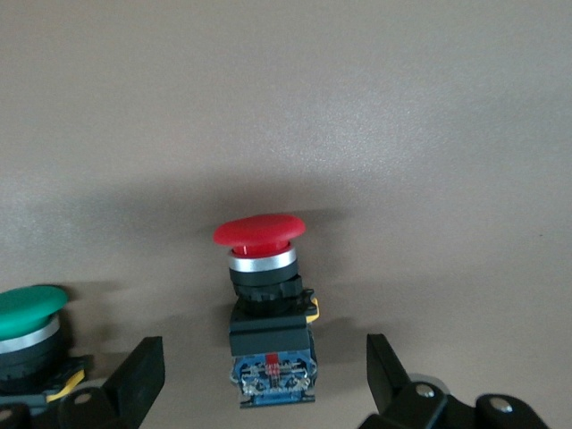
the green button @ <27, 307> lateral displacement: 10.6 cm to the left
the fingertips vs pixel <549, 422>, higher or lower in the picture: higher
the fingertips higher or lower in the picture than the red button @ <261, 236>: lower
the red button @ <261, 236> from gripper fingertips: 5.4 cm
